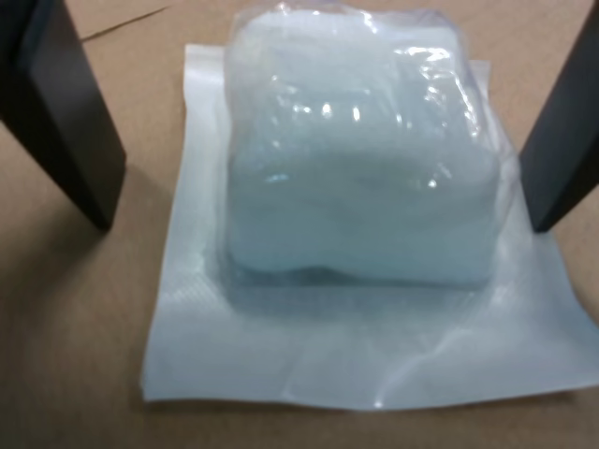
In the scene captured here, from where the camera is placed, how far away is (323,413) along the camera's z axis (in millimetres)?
91

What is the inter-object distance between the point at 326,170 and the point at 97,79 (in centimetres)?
7.7

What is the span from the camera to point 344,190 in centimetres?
9.1

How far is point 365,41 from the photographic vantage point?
0.103 m

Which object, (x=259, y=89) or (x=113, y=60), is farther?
(x=113, y=60)

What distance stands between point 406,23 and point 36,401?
91 millimetres

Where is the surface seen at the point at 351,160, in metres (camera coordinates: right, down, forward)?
(0.008, -0.010, 0.088)

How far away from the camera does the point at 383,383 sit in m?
0.094

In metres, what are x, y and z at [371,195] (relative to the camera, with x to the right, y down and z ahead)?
(0.011, -0.004, 0.092)

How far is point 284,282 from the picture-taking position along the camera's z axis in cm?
10.3

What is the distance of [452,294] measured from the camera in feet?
0.347

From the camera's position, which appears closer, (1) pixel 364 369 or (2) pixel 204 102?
(1) pixel 364 369

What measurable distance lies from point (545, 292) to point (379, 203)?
0.039 metres

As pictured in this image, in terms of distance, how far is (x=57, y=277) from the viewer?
10.3cm

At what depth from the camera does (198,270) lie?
0.103 meters

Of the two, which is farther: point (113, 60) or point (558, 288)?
point (113, 60)

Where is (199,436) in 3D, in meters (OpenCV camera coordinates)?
(-0.015, 0.032, 0.087)

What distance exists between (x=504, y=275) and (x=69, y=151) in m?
0.080

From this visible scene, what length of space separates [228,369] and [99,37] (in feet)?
0.326

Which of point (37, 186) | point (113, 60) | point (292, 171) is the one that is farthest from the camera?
point (113, 60)

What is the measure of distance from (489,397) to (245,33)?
0.252ft

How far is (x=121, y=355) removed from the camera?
9.5cm

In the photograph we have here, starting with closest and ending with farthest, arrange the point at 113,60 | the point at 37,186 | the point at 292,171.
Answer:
the point at 292,171, the point at 37,186, the point at 113,60
